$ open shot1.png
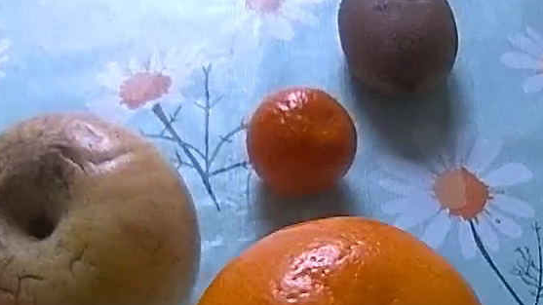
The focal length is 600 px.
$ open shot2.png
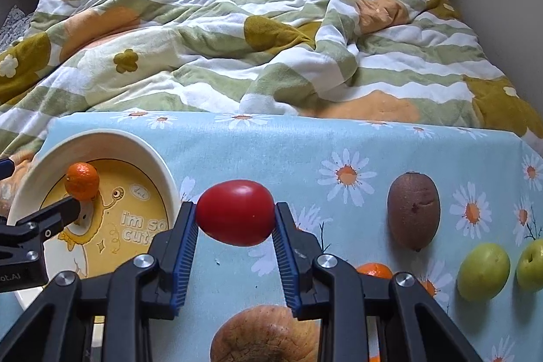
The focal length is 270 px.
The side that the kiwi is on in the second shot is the right.
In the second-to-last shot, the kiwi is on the right.
